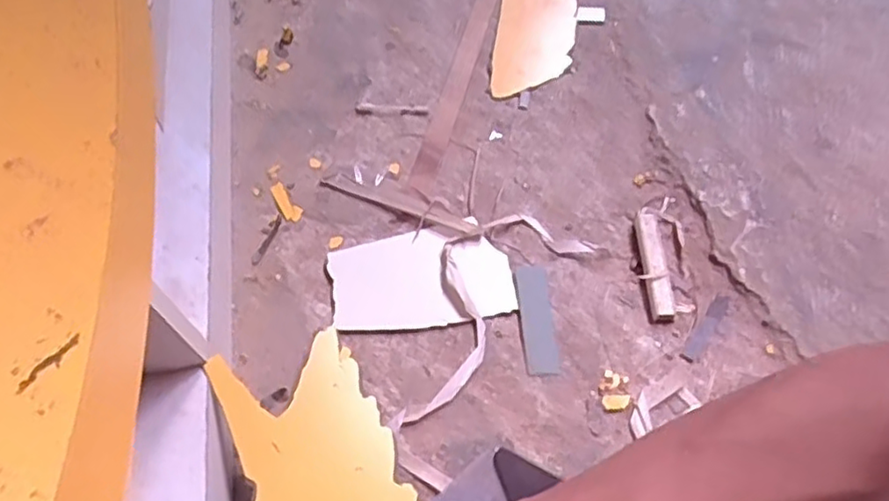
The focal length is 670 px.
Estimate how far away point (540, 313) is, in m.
0.617
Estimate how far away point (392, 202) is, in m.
0.675
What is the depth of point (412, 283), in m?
0.633
